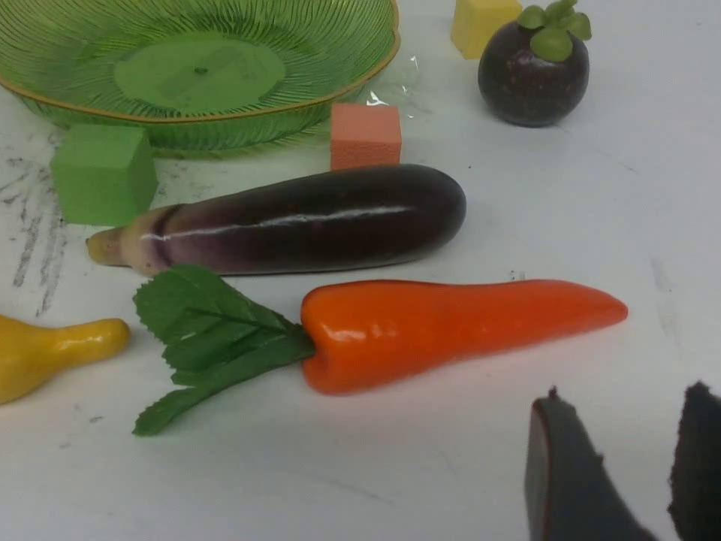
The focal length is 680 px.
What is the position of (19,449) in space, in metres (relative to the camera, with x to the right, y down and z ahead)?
(-0.119, 0.063, 0.238)

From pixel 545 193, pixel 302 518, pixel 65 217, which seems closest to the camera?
pixel 302 518

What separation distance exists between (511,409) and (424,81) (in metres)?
0.262

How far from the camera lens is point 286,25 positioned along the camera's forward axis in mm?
480

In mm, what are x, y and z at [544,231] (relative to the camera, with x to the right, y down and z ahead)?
(93, -19, 344)

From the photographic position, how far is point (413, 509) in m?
0.230

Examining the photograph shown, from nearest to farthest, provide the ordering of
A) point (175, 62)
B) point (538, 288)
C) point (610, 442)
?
point (610, 442) < point (538, 288) < point (175, 62)

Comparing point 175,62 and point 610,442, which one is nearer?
point 610,442

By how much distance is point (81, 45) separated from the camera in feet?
1.451

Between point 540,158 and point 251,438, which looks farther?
point 540,158

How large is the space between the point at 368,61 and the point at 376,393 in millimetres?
226

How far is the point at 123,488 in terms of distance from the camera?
0.755 feet

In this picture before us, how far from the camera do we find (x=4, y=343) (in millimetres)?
239

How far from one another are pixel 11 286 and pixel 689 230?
1.066 feet

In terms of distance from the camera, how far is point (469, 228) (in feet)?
1.128

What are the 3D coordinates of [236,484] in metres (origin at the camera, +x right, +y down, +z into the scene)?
(-0.043, 0.074, 0.233)

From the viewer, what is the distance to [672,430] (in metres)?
0.260

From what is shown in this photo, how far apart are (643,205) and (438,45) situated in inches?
8.06

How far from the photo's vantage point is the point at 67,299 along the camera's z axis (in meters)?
0.292

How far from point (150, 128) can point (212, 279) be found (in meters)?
0.141

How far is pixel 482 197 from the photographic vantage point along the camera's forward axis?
1.190 ft

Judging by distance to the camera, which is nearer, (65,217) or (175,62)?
(65,217)

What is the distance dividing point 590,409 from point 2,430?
218 mm
